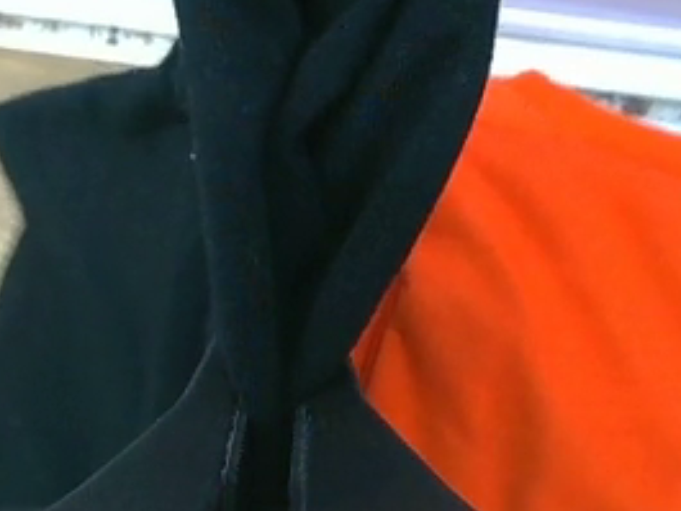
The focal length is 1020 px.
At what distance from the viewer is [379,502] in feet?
0.273

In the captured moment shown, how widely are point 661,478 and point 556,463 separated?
0.031 m

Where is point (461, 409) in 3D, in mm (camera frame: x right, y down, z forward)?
(38, 48, 321)

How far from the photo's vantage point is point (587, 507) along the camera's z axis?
1.008 ft

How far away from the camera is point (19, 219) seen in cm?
34.4

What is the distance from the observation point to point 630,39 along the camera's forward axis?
0.355 meters

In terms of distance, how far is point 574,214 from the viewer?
13.12 inches

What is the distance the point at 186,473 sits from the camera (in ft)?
0.298

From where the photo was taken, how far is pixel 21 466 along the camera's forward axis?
321 millimetres

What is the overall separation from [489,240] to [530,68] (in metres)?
0.069

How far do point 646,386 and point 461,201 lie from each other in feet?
0.270

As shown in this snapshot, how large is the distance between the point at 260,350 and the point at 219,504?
33mm

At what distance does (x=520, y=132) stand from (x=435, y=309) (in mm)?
67

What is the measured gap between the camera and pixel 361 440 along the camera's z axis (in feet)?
0.327

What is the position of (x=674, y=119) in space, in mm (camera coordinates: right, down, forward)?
(119, -49, 363)

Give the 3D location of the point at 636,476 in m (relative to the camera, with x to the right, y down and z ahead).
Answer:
(0.089, 0.066, 0.309)

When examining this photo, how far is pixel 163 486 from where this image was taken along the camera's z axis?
8.8 centimetres

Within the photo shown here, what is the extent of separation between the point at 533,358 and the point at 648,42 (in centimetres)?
12.2
